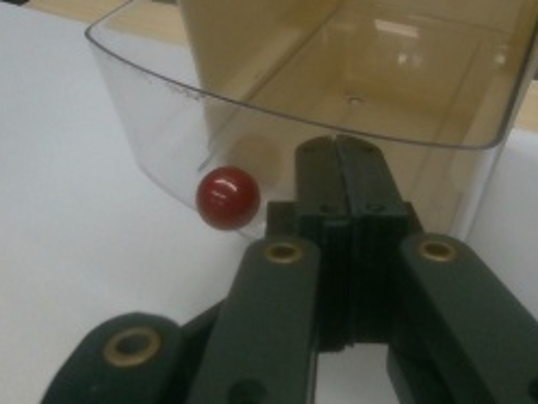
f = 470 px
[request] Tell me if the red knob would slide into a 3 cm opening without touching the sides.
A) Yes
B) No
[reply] A
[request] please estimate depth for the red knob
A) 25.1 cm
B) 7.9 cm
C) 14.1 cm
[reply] C
